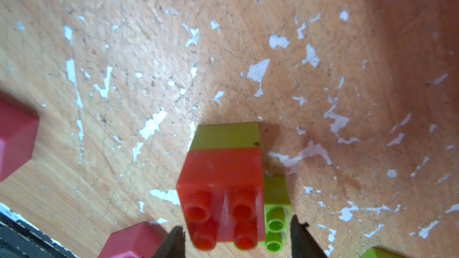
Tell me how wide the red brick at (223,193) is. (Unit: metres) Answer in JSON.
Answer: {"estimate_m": 0.030}
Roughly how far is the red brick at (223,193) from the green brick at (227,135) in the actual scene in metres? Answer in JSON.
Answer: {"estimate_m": 0.029}
